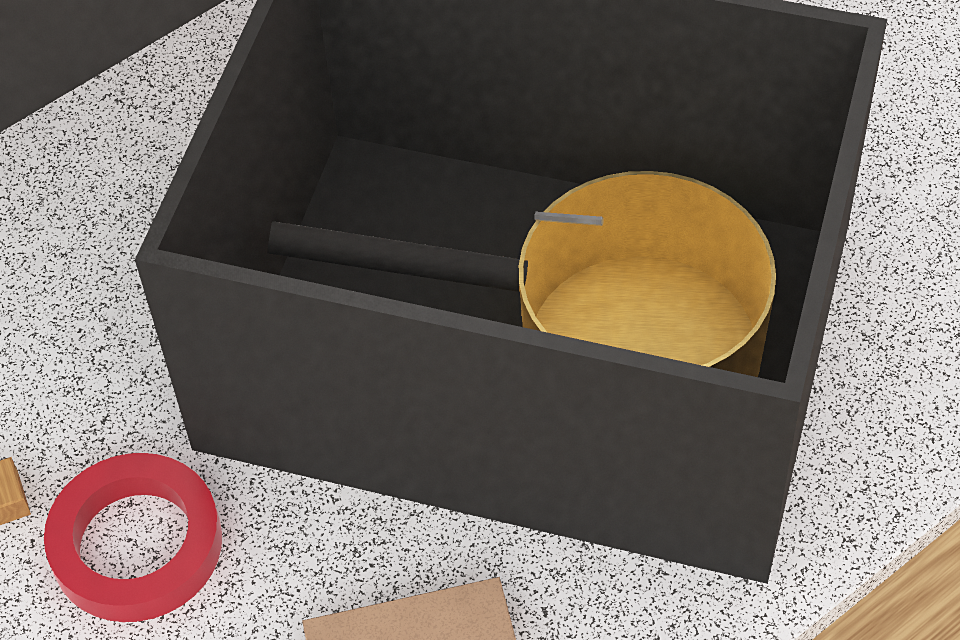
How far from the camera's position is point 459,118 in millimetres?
1460

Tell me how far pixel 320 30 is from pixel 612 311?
11.36 inches

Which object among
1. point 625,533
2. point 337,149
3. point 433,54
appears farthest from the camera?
point 337,149

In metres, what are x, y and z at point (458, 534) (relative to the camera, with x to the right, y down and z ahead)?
(-0.014, 0.142, 1.321)

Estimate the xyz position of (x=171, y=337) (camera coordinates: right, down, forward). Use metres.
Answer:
(-0.193, 0.011, 1.248)

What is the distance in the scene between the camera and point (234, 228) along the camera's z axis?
4.337ft

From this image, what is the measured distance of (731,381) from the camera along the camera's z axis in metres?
1.121

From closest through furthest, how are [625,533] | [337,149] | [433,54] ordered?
[625,533] → [433,54] → [337,149]

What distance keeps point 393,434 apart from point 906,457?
1.151 ft

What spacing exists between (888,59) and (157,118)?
569 mm

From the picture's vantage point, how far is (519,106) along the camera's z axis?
1.429m

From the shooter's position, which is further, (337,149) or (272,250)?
(337,149)

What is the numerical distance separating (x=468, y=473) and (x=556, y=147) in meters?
0.290

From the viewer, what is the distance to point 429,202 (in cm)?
147.8

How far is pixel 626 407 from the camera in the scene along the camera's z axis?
116.6 cm

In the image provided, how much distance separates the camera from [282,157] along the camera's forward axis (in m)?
1.393

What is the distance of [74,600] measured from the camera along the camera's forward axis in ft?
4.246

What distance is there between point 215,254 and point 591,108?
29.6cm

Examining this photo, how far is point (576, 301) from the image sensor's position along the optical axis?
1417mm

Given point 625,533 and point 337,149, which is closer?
point 625,533

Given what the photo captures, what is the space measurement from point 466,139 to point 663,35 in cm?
20.7

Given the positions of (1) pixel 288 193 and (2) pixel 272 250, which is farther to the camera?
(1) pixel 288 193

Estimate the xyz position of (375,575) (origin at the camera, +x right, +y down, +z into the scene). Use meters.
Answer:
(-0.069, 0.168, 1.306)
